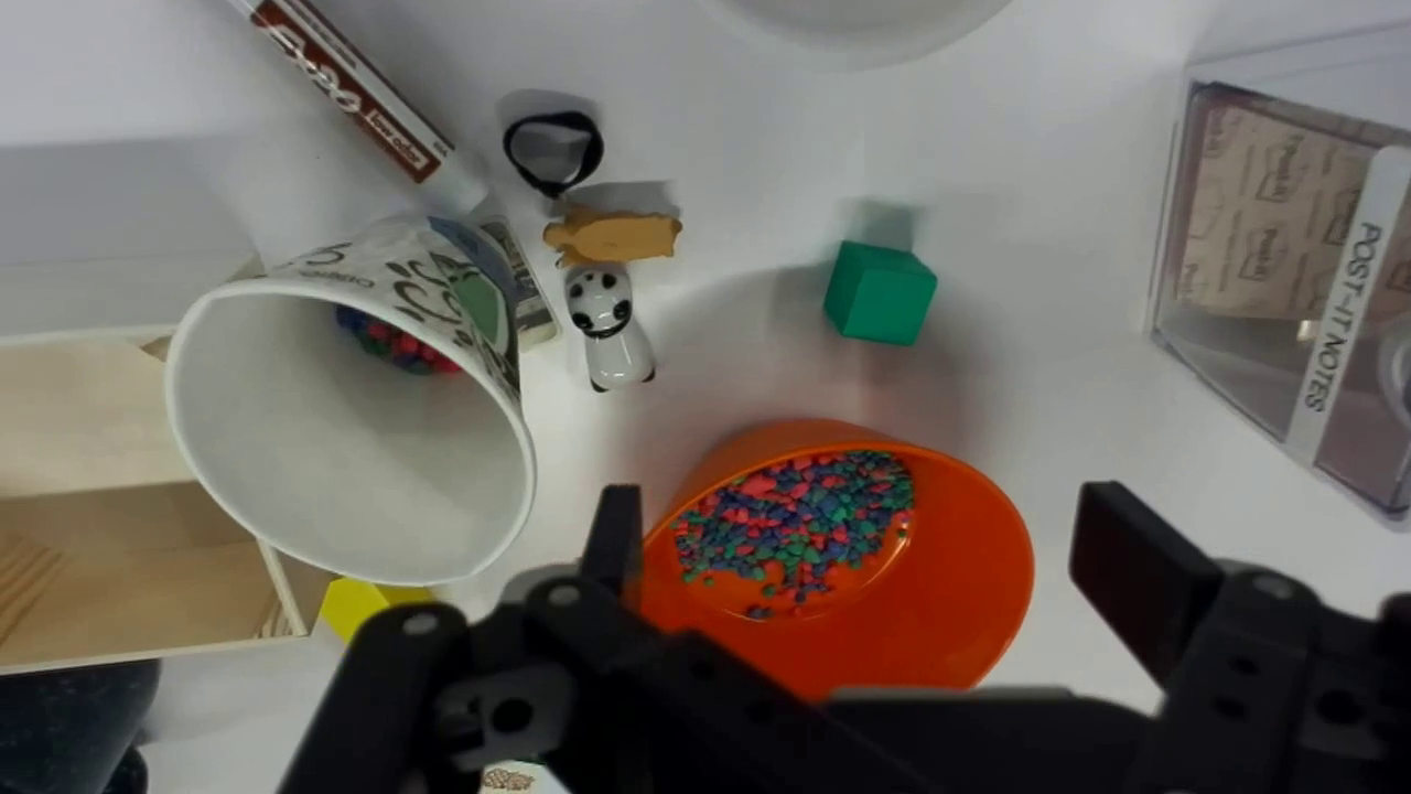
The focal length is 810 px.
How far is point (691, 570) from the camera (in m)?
0.395
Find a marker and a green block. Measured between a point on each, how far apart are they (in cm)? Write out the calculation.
Marker: at (325, 56), depth ≈ 25.0 cm
Green block: at (884, 282), depth ≈ 30.1 cm
Offset across the image ≈ 19.4 cm
Depth offset = 30.1 − 25.0 = 5.1 cm
Distance = √(offset across the image² + depth offset²) = √(19.4² + 5.1²) = 20.1 cm
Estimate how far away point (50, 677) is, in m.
0.322
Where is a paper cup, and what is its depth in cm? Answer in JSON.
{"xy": [365, 459], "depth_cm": 26.0}
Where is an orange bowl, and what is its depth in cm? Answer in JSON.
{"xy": [913, 624], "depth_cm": 39.6}
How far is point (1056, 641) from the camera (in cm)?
47.0
